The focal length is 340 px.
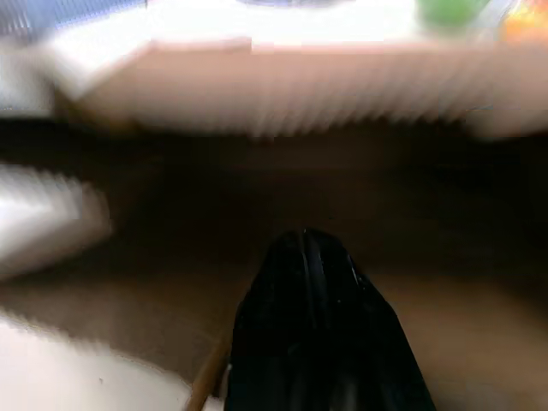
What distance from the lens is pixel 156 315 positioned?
0.273 ft

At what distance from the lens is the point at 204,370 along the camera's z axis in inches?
2.65

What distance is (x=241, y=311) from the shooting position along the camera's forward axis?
0.209ft

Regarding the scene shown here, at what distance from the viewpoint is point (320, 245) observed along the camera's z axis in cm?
6.3

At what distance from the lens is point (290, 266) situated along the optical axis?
0.064 m

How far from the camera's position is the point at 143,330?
8.1cm
